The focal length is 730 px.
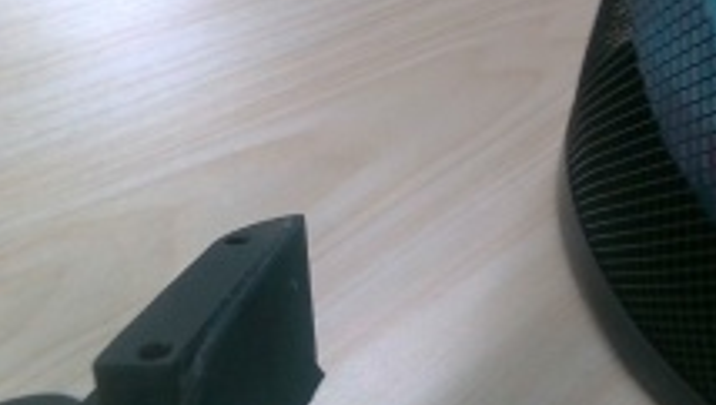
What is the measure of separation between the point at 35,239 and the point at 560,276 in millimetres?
137

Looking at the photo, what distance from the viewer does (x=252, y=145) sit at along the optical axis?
223mm

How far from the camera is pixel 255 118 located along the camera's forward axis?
0.754ft

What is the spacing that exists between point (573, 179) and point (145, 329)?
15.2 cm

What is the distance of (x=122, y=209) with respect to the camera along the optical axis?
0.671ft

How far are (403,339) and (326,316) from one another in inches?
0.80

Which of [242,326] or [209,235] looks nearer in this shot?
[242,326]

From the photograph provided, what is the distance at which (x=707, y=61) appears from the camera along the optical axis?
0.128m

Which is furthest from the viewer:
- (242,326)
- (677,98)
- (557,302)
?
(557,302)

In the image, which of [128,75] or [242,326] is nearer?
[242,326]

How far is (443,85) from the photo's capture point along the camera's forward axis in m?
0.247

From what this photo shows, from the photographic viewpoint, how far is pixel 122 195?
0.679ft

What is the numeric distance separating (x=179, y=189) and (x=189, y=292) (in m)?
0.133

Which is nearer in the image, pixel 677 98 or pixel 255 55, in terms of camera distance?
pixel 677 98

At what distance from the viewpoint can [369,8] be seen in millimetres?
272

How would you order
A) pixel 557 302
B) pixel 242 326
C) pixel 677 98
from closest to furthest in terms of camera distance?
pixel 242 326
pixel 677 98
pixel 557 302

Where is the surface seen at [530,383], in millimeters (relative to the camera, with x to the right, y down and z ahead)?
(44, 46, 178)

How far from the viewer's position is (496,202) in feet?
0.708

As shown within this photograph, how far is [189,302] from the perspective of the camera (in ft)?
0.261

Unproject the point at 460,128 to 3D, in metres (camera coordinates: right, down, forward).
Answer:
(0.034, -0.024, 0.235)

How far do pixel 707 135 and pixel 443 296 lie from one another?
8.4 centimetres

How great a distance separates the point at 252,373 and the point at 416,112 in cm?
16.6

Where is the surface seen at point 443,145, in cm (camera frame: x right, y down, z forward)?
(2.8, -1.8, 22.9)
